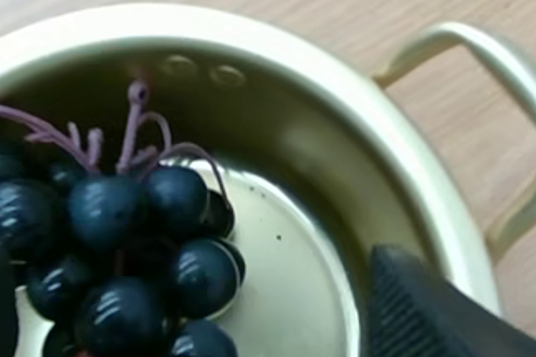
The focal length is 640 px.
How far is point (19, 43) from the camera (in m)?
0.167
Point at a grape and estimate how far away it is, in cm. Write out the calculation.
Position in the image: (119, 308)
Edge pixels: (78, 343), (162, 301)
Size in the image = sqrt((162 - 78)^2 + (343 - 301)^2) = 94 px
Real size: about 2.1 cm
Distance from the camera = focal length * real size / size in the image = 640 * 2.1 / 94 = 14.3 cm
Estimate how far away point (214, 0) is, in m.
0.257
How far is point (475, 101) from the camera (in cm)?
24.2
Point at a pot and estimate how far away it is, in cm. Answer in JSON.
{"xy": [457, 258], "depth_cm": 14.6}
